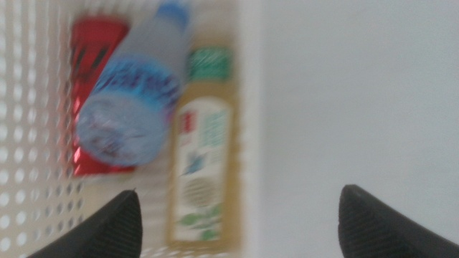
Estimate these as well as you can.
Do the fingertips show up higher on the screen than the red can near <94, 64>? No.
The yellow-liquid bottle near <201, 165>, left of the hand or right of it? Left.
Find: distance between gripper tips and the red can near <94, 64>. Approx. 9in.
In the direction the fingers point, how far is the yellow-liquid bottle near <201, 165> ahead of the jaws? Approx. 6in.
